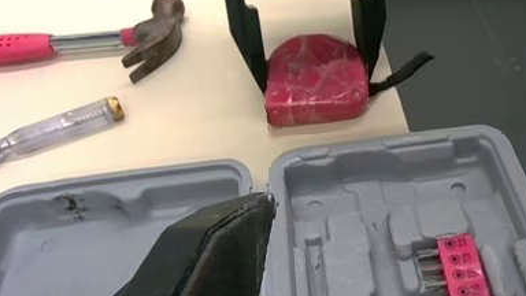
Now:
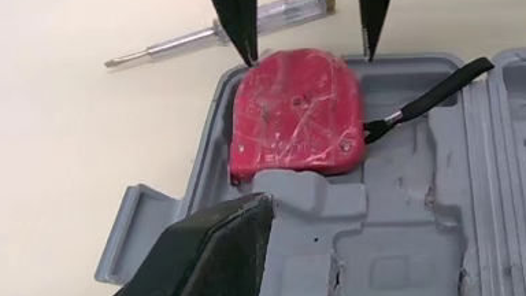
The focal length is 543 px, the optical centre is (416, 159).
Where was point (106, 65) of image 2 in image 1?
out of view
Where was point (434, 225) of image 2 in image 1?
out of view
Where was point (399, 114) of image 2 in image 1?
hidden
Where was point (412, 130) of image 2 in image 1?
hidden
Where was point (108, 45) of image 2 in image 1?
out of view
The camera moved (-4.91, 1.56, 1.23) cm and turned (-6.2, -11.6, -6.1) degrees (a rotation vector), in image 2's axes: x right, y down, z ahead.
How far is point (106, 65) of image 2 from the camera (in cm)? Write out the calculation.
Same point in image 1: out of view, so can't triangulate
Estimated depth ≈ 31.2 cm
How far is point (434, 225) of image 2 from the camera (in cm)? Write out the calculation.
Same point in image 1: out of view, so can't triangulate
Estimated depth ≈ 22.3 cm
